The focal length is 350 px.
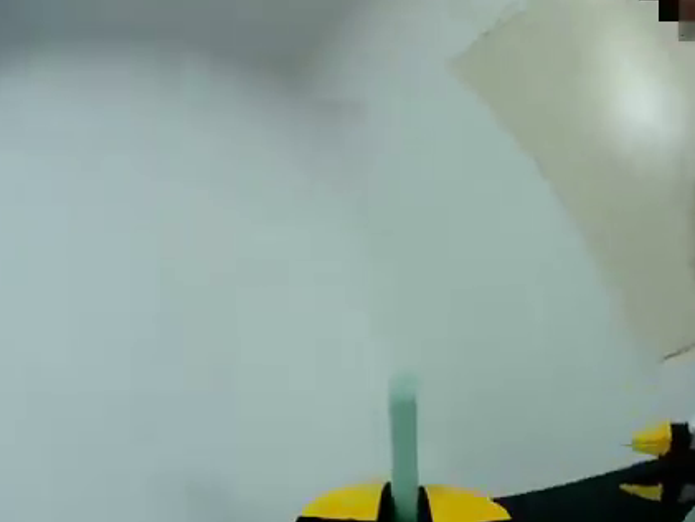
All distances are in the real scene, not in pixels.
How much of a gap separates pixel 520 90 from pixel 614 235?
35.7 cm

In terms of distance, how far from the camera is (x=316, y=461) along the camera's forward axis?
583 millimetres

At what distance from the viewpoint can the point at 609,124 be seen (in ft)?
1.450

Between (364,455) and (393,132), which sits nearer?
(364,455)

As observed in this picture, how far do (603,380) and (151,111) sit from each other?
1.262m

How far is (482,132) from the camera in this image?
2.214ft

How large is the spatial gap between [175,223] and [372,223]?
1.684 ft

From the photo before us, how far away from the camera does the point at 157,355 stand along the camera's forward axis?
1.790 ft

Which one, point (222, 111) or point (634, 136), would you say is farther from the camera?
point (222, 111)

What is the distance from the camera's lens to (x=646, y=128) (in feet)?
1.262

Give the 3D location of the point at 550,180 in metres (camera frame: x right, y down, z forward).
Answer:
(0.356, -0.160, 0.546)

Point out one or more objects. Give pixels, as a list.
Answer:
- broom handle [401, 427]

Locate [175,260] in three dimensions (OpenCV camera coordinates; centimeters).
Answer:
(-36.0, -1.5, 67.0)

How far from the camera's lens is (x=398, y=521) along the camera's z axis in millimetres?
83

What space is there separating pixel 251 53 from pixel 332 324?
1212mm

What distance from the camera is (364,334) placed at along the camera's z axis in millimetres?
832

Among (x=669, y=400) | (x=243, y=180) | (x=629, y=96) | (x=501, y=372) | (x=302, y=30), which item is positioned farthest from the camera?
(x=302, y=30)

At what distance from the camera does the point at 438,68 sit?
0.791m
